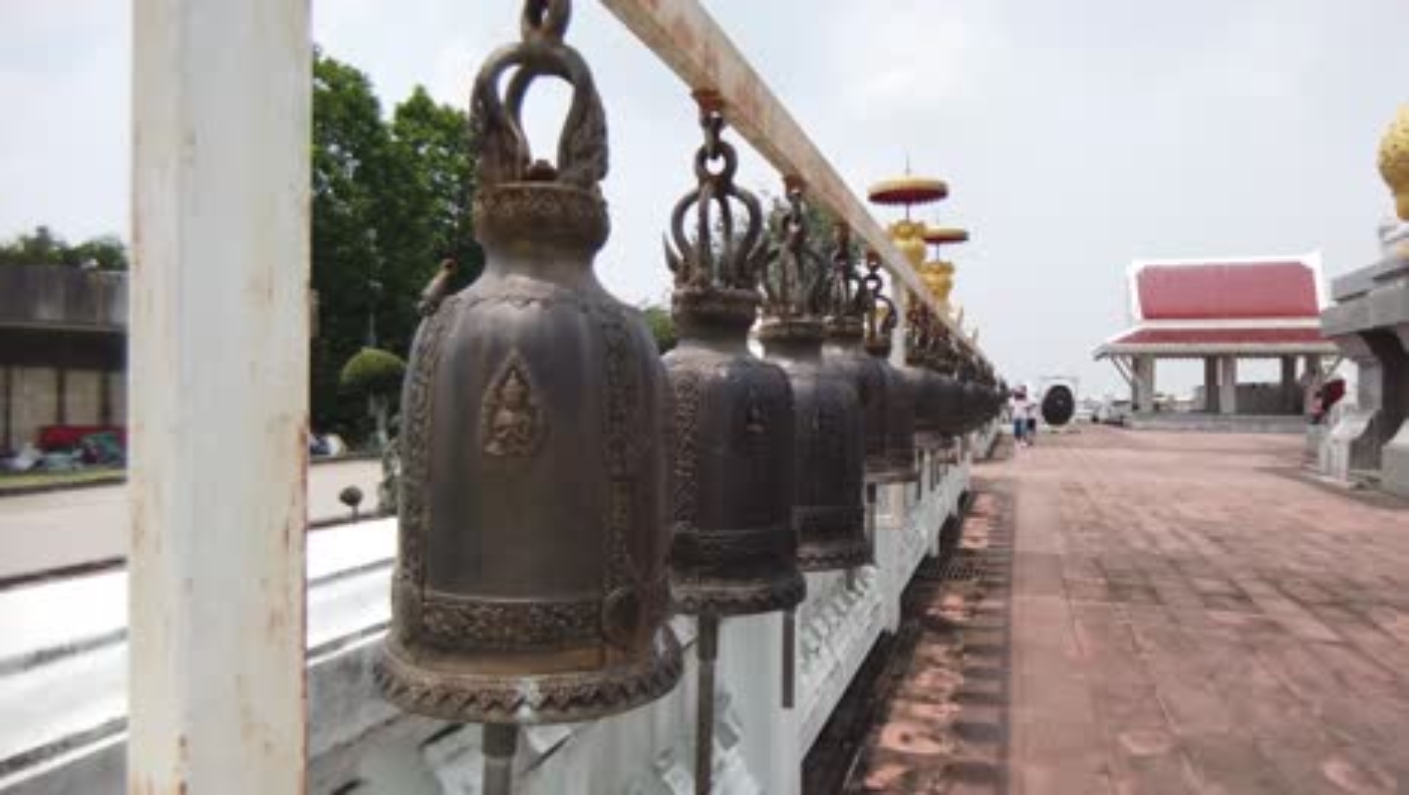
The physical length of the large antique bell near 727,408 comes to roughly 2.9 feet.
